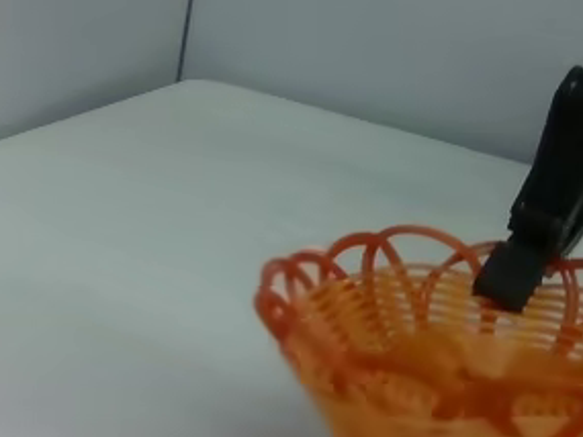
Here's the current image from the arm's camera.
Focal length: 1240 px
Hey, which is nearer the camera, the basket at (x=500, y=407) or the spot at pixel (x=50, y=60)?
It's the basket at (x=500, y=407).
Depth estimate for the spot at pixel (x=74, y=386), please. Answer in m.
I'd estimate 0.444 meters.
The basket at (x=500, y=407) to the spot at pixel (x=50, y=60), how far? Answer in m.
Around 0.462 meters.
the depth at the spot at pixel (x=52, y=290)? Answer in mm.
About 515 millimeters from the camera.
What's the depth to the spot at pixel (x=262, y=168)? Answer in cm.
The depth is 72.5 centimeters.
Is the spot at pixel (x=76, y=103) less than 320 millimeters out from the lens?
no
